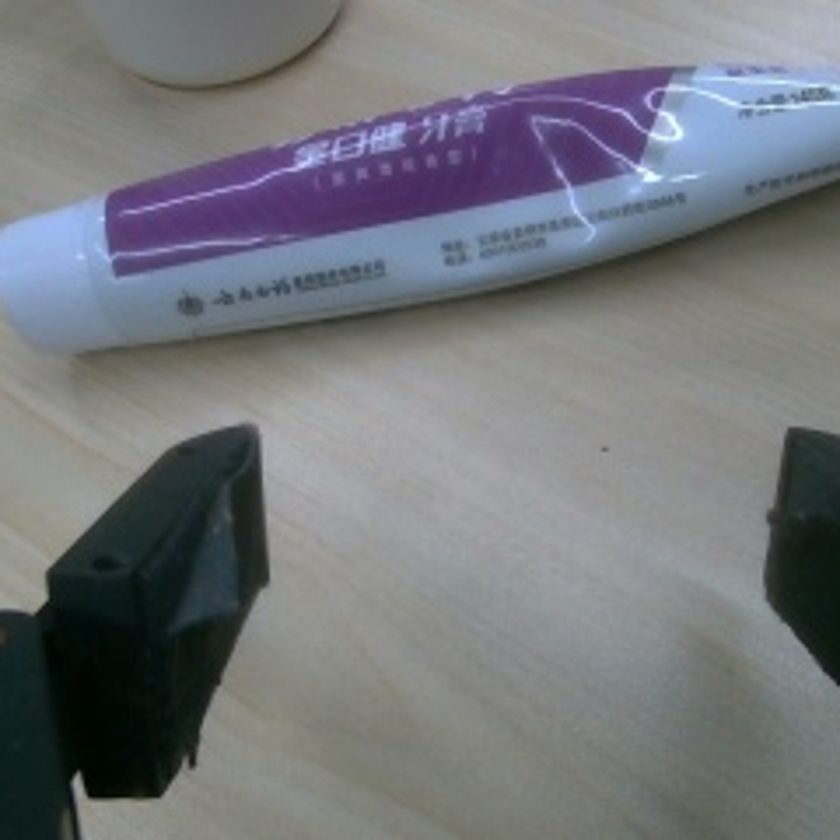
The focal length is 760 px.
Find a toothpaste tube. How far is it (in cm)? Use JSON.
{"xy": [460, 197], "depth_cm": 14.0}
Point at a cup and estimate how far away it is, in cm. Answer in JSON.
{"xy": [187, 43], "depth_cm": 18.5}
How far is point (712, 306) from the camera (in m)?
0.149
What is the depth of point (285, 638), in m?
0.126
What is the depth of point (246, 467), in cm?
8.8
